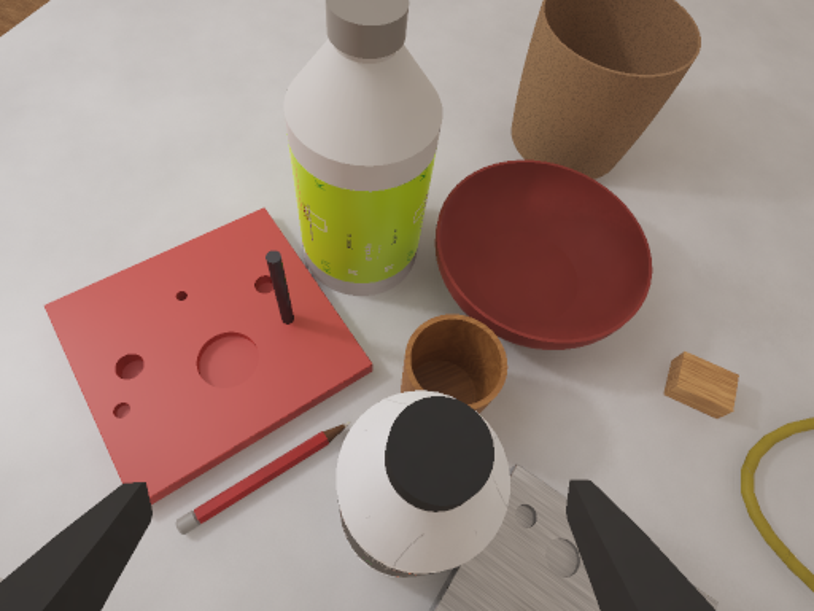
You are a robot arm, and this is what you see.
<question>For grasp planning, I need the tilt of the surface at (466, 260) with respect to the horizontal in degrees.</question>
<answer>29</answer>
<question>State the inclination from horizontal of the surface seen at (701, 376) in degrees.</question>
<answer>0</answer>
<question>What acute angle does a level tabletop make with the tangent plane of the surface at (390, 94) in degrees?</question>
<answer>55</answer>
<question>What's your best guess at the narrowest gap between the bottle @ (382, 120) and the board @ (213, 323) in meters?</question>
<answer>0.003</answer>
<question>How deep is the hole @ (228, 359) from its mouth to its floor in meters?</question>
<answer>0.005</answer>
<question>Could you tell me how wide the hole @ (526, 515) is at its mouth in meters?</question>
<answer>0.010</answer>
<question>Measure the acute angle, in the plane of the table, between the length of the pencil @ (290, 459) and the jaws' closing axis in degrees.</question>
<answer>34</answer>
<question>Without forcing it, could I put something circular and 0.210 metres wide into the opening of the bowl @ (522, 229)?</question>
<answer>no</answer>
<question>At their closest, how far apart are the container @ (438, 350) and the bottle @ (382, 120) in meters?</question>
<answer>0.046</answer>
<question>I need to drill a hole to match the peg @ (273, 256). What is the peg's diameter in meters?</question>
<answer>0.007</answer>
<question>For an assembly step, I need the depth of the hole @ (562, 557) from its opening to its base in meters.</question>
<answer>0.004</answer>
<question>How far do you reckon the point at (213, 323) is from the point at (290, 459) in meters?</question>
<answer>0.084</answer>
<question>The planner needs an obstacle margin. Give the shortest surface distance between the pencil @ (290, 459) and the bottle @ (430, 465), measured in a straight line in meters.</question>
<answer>0.017</answer>
